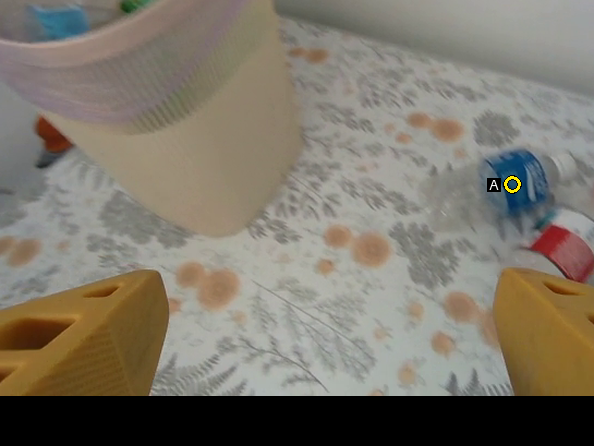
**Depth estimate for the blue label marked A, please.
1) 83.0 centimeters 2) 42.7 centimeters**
2) 42.7 centimeters

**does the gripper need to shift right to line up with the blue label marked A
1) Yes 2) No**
1) Yes

